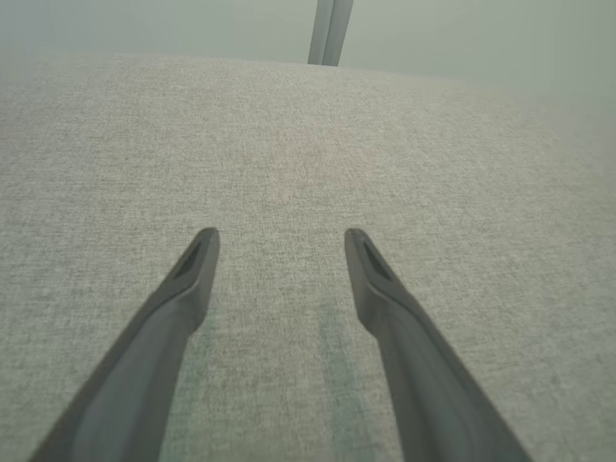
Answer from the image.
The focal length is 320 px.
sensor-to-spot at (x=538, y=273) distance - 16 cm
depth reading for the spot at (x=590, y=178) - 24 cm
the spot at (x=304, y=295) depth value - 13 cm
the spot at (x=158, y=373) z distance from camera - 6 cm
nearer to lens (the spot at (x=383, y=59) / the spot at (x=303, y=17)) - The spot at (x=303, y=17)
the spot at (x=317, y=262) z distance from camera - 14 cm
